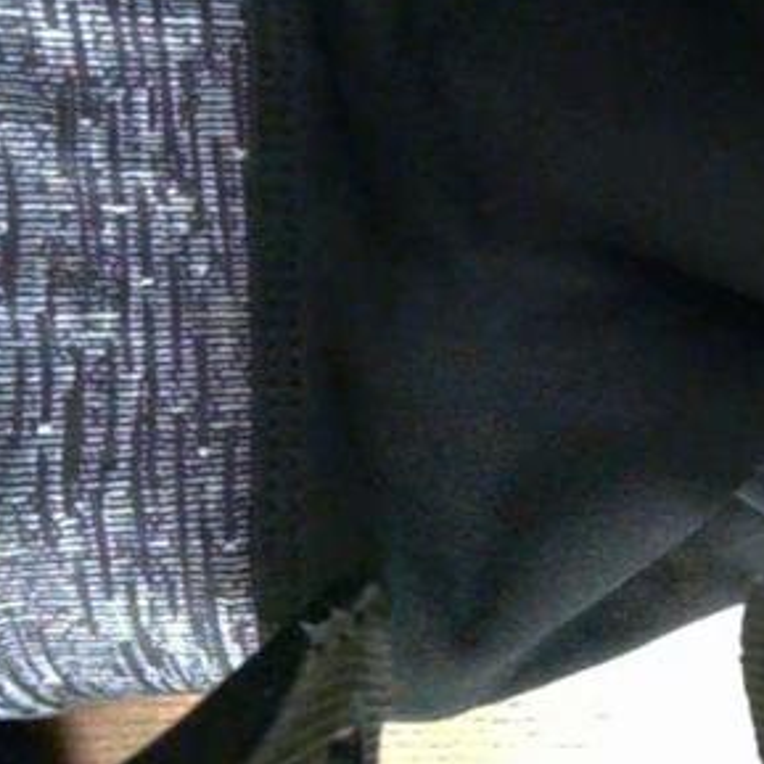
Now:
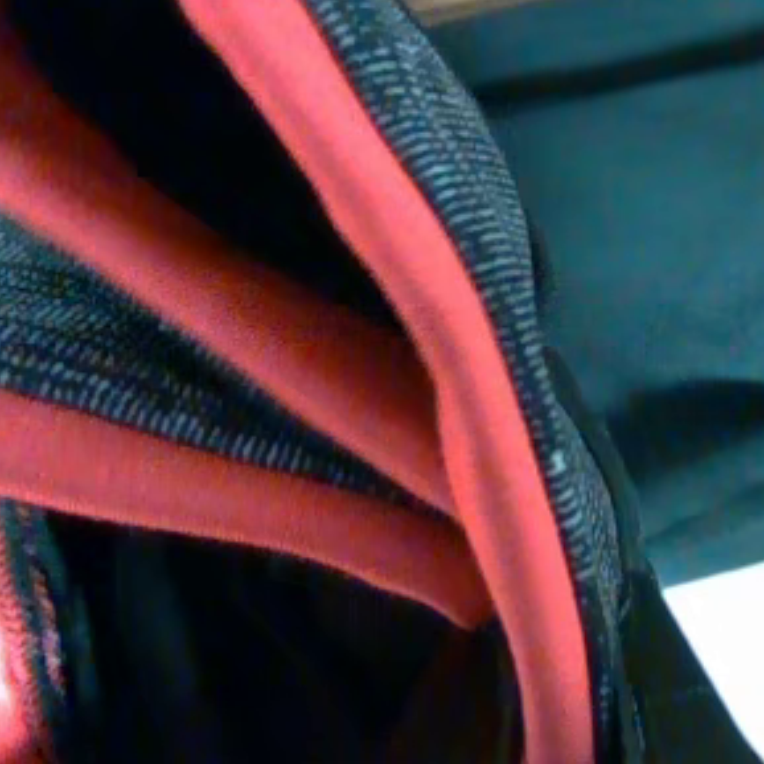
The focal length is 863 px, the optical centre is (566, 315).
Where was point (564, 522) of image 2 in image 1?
moved
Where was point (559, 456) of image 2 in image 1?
moved
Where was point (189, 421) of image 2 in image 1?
moved
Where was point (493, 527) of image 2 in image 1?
moved
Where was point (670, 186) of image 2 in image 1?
out of view
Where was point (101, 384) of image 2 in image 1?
moved
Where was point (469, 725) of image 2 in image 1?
on the gripper
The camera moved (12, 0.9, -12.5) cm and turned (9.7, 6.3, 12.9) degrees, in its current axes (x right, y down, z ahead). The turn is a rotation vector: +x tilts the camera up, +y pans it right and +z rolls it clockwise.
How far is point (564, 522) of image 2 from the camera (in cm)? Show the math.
In image 1: it moved, so can't triangulate
Depth by eye ≈ 7.4 cm
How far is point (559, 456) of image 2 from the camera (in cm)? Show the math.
In image 1: it moved, so can't triangulate
Depth by eye ≈ 7.4 cm
